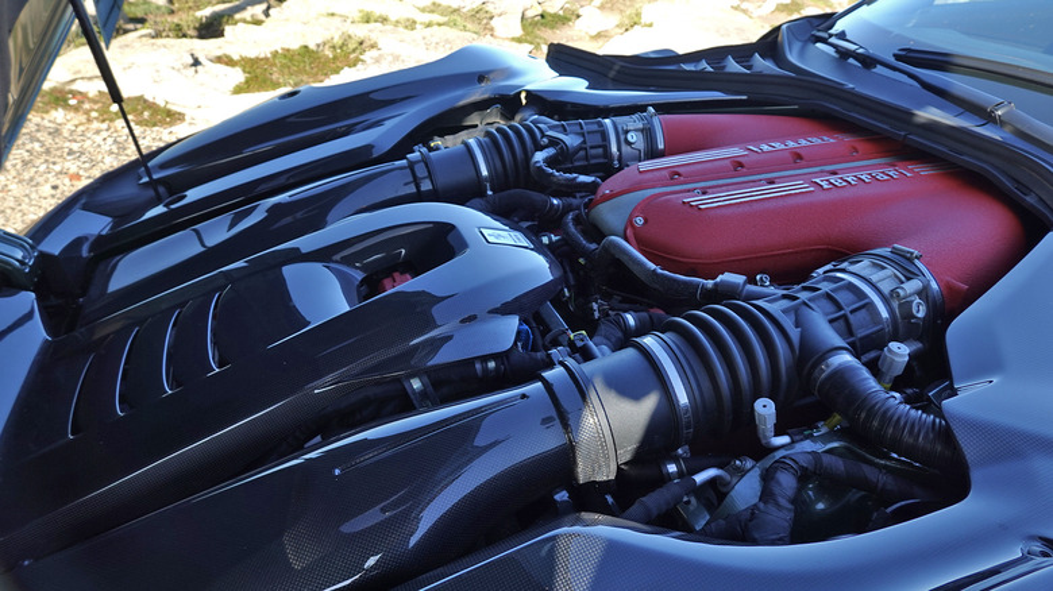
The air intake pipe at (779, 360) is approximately 10.1 cm in width.
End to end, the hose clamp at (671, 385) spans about 10.5 cm.
